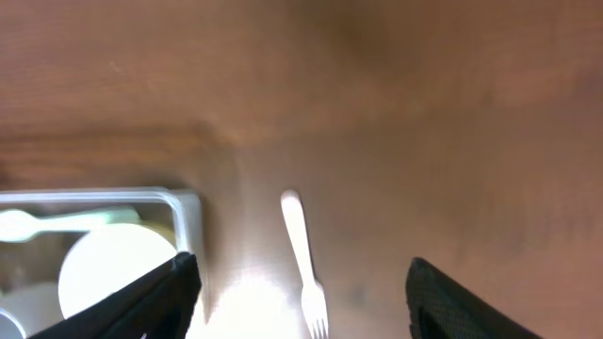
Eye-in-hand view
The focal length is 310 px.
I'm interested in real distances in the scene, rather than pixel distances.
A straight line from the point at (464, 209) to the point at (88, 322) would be 38 cm long.
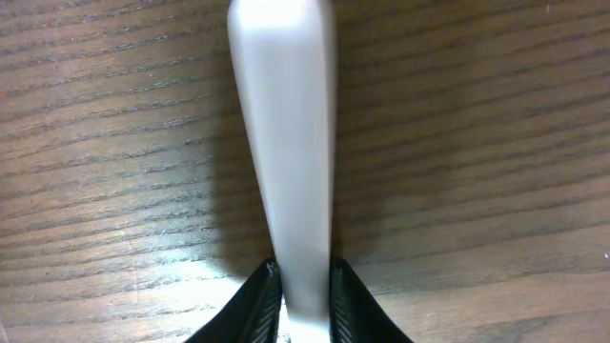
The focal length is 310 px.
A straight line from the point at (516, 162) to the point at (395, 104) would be 4 cm long.
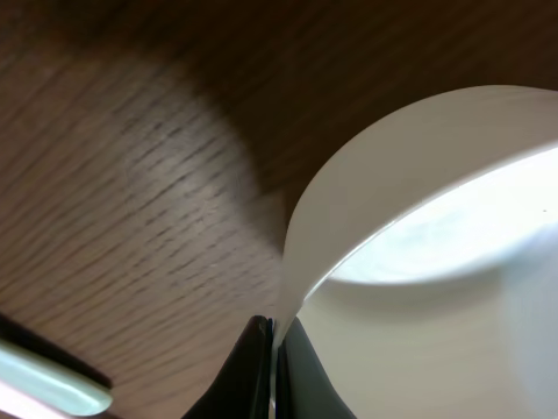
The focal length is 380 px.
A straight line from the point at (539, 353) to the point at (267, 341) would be 11 cm long.
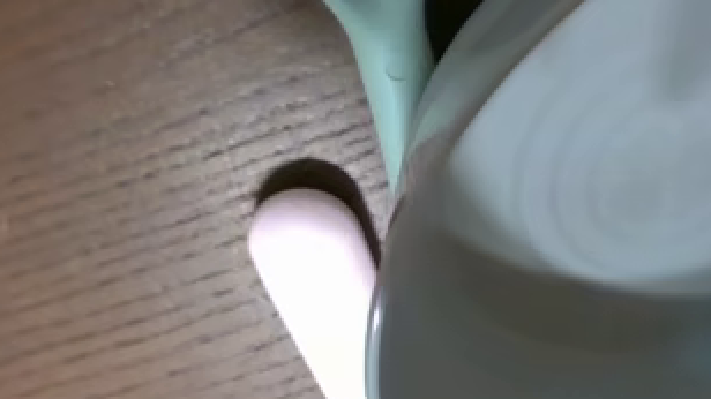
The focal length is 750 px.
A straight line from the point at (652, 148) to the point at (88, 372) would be 13 cm long.
